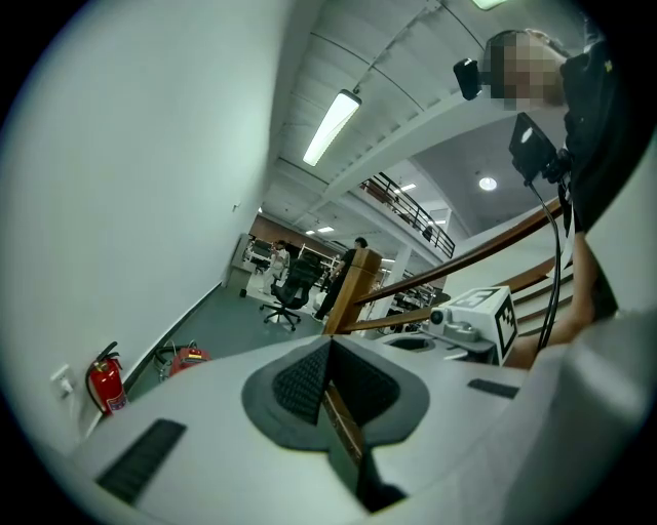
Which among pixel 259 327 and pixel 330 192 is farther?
pixel 330 192

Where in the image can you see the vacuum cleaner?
(187,357)

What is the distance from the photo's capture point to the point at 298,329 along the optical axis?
225.6cm

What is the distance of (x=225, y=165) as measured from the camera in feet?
3.119

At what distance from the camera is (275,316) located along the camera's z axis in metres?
2.390

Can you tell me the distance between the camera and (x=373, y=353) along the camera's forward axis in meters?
0.076

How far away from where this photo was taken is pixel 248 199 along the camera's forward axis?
2.156 meters

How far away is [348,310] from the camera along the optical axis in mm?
1096

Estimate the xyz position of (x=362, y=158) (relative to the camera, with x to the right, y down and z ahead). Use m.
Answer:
(0.467, -1.369, 1.807)

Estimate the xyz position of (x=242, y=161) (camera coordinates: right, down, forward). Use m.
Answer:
(-0.815, -0.963, 1.228)

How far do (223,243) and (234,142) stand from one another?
1310mm

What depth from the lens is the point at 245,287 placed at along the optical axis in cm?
271.1

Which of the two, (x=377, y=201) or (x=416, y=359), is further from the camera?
(x=377, y=201)

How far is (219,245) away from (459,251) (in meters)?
3.187

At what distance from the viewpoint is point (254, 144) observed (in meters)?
1.237

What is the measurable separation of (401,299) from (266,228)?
5.155m

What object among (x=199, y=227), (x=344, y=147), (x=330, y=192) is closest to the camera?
(x=199, y=227)

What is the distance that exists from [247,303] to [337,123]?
2.716 metres
